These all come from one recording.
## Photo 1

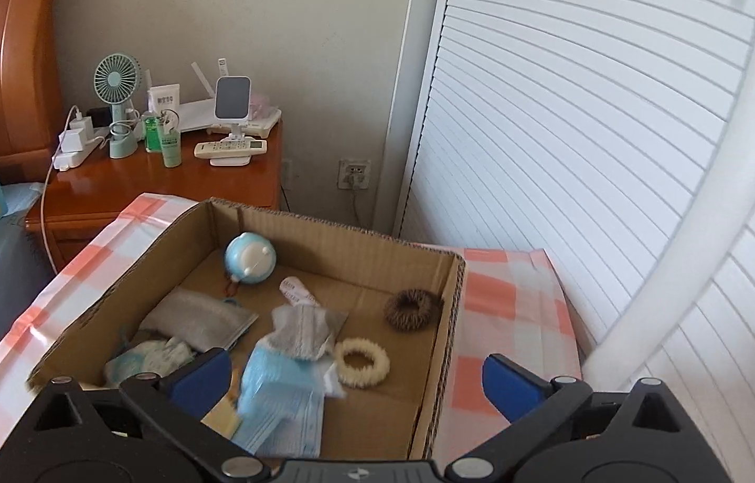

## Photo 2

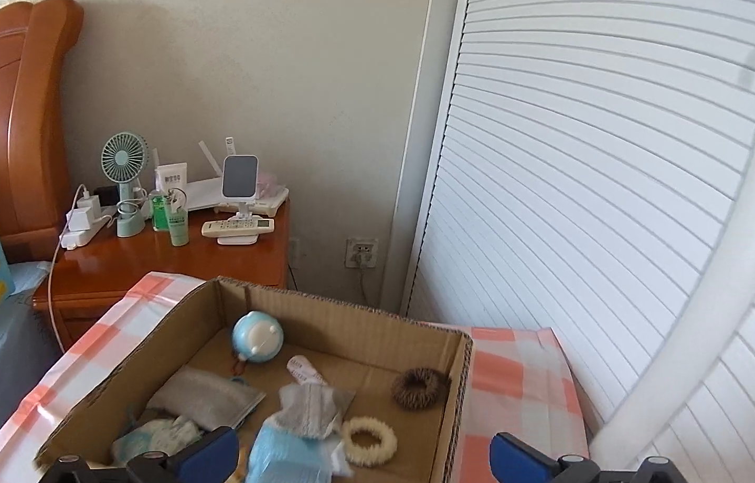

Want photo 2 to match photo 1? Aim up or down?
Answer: down
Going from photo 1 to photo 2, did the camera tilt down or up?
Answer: up
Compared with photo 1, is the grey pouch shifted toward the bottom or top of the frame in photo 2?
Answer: bottom
